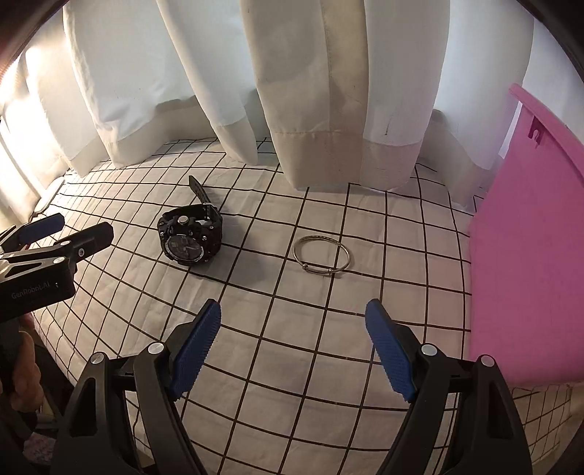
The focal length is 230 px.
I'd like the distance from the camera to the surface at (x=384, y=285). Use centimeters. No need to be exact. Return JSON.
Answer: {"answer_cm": 19}
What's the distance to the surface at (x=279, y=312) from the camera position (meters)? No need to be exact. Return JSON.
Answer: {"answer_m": 0.19}
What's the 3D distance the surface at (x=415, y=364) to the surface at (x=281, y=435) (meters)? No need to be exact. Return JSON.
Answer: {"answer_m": 0.13}
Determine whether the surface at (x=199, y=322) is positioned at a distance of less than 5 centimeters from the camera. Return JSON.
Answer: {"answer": false}
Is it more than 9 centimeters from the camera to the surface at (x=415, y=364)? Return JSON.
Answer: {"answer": false}
